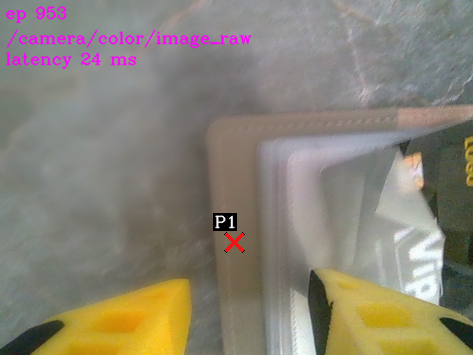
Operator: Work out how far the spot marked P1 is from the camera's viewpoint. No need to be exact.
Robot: 4 inches
